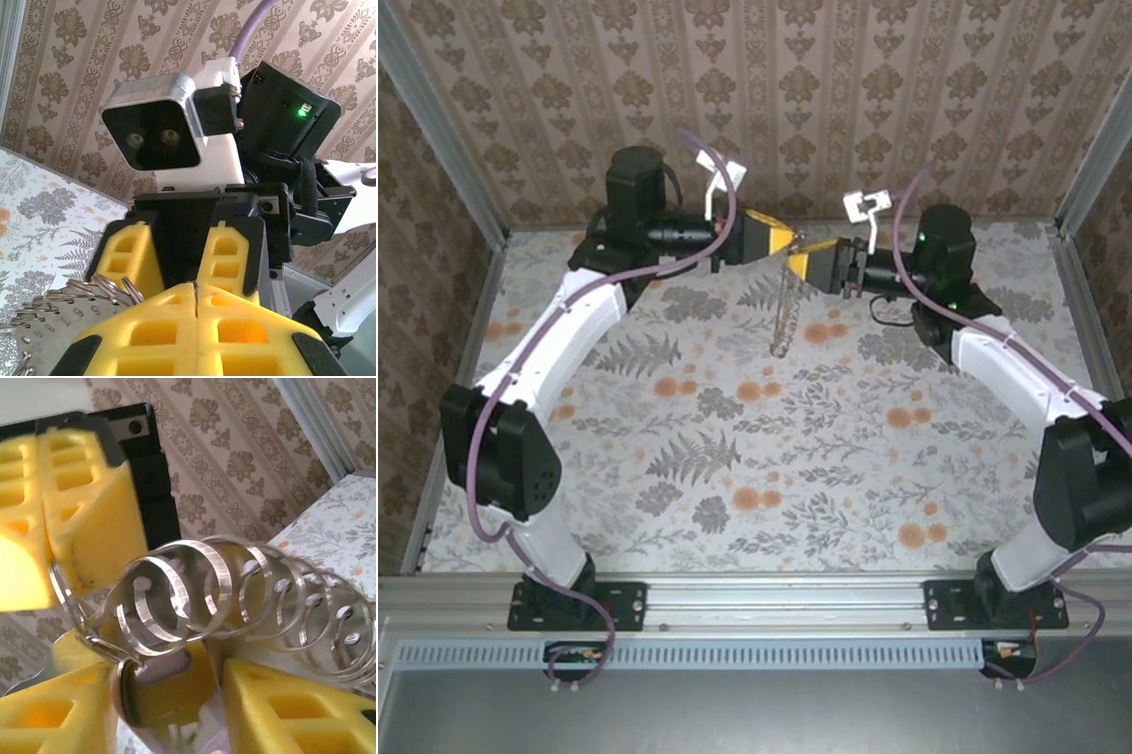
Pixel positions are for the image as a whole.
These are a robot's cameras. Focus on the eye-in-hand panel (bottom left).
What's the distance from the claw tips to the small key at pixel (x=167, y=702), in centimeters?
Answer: Close to 0.8 cm.
